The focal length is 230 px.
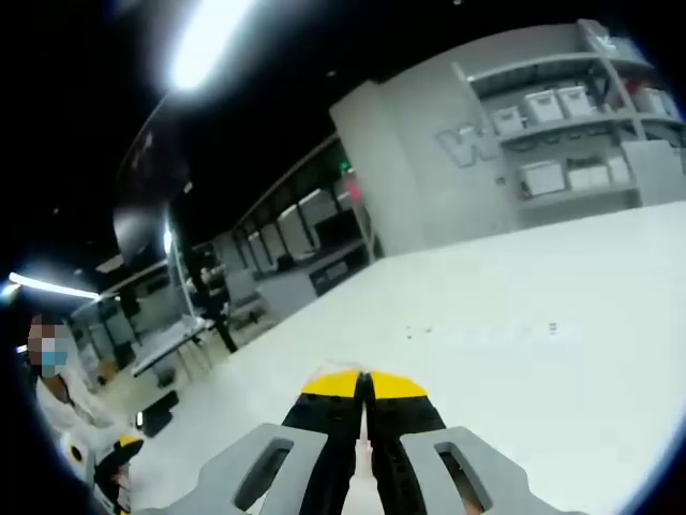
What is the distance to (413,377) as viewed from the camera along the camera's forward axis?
272 mm

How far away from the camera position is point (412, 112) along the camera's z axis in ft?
7.24

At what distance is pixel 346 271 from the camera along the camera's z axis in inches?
100.35

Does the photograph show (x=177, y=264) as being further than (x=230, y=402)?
Yes

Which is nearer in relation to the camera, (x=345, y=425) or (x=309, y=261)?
(x=345, y=425)

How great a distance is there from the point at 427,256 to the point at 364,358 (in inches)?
23.16

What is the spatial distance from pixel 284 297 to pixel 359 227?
128.2cm

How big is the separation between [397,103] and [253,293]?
321.8 centimetres

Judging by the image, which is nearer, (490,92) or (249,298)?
(490,92)

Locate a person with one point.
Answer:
[54, 397]

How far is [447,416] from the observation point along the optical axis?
187mm

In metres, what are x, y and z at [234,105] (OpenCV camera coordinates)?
(-1.464, -1.895, 1.843)

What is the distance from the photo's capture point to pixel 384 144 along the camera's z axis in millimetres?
2358

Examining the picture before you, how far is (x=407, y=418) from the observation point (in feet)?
0.21

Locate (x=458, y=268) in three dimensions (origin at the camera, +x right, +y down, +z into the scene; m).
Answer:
(0.280, 0.004, 0.598)

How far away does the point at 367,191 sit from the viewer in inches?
106.39

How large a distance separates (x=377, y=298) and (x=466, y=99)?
257.1 cm

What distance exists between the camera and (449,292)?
1.572 feet
